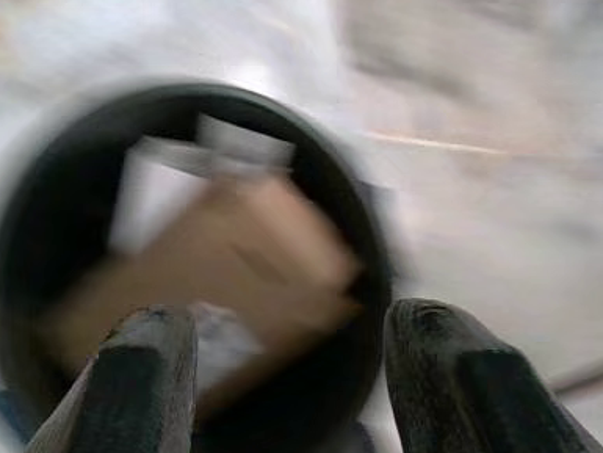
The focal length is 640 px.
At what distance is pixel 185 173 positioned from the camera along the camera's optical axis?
0.486m

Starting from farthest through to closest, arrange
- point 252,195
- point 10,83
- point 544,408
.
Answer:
point 10,83
point 252,195
point 544,408

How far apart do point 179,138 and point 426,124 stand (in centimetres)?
44.4

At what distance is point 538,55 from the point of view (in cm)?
91.3

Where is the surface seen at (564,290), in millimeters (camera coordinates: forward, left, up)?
(848, -337, -84)

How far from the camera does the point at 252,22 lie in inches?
31.75

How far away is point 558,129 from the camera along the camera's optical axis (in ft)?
2.946

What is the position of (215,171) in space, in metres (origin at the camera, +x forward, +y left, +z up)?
(0.490, 0.067, 0.042)

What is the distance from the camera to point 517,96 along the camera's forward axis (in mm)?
890

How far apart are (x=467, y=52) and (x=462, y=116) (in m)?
0.091

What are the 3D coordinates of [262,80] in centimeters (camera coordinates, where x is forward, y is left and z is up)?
(79.0, 5.0, 17.6)

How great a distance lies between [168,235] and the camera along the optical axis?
0.498 meters

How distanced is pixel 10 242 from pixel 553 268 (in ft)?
2.279

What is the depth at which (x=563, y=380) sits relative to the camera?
2.683 ft

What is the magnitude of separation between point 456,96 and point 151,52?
39.4 cm

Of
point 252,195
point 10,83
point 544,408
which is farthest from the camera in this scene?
point 10,83

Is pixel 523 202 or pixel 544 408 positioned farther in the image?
pixel 523 202

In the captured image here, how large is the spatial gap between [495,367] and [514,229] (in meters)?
0.813

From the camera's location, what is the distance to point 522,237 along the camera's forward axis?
847mm

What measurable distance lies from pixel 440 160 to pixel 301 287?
15.90 inches

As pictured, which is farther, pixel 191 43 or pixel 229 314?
pixel 191 43

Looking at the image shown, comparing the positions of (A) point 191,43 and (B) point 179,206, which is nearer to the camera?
(B) point 179,206

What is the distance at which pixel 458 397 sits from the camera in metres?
0.069
